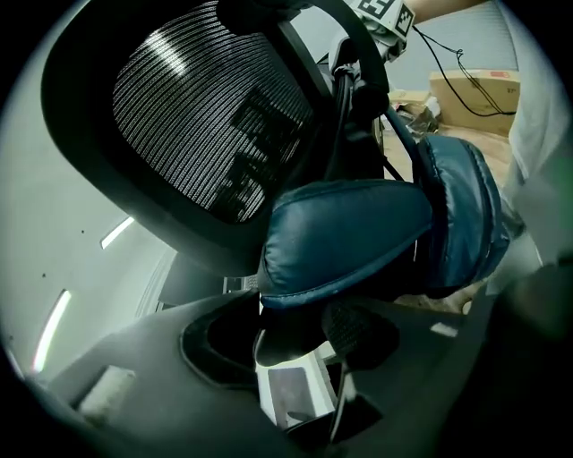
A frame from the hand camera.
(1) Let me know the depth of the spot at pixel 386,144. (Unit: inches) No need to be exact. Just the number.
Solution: 43
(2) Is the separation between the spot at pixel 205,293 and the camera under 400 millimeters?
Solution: No.
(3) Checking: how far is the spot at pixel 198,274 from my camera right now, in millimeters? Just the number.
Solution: 658
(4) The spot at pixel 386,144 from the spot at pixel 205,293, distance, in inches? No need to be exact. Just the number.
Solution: 76
